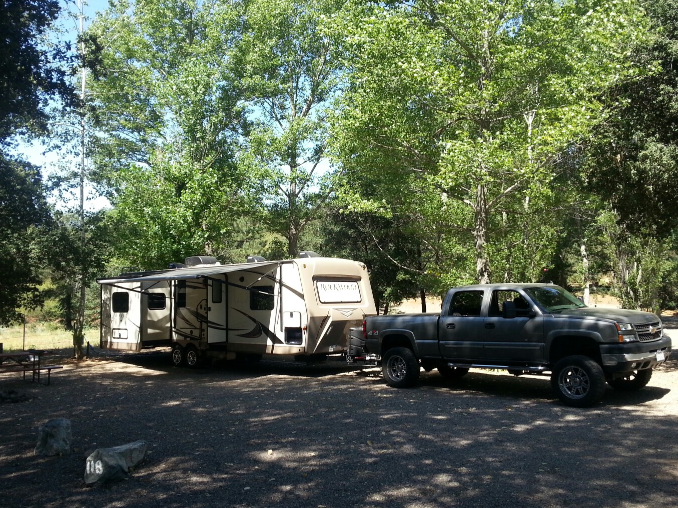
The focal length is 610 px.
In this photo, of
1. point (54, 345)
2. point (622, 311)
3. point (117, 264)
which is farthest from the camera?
point (54, 345)

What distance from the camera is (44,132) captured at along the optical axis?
50.8 feet

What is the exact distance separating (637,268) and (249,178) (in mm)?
16187

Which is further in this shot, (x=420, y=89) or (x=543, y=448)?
(x=420, y=89)

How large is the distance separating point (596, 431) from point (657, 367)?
249 inches

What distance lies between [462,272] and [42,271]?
14151 millimetres

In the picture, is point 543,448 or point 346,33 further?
point 346,33

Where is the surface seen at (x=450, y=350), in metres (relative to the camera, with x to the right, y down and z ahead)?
(1.97, 1.71, 10.85)

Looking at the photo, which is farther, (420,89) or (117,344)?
(117,344)

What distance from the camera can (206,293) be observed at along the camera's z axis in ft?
52.3

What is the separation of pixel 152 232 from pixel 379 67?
899 cm

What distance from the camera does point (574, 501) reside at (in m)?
5.12

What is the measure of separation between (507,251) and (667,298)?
3222 centimetres

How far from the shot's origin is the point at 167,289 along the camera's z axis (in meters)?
16.9

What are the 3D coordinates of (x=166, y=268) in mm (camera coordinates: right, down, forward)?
(-5703, 488, 20160)

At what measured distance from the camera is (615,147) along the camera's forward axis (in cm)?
1328

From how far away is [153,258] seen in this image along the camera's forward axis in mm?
20083

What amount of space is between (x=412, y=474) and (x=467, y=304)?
5.35 meters

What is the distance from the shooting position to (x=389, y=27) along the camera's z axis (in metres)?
14.9

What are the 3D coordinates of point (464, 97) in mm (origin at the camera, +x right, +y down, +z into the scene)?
(2905, -3631, 14263)

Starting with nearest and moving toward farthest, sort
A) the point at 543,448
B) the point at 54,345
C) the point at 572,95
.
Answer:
the point at 543,448 → the point at 572,95 → the point at 54,345

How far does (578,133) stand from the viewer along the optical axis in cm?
1343

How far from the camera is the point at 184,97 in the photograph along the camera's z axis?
68.6 ft
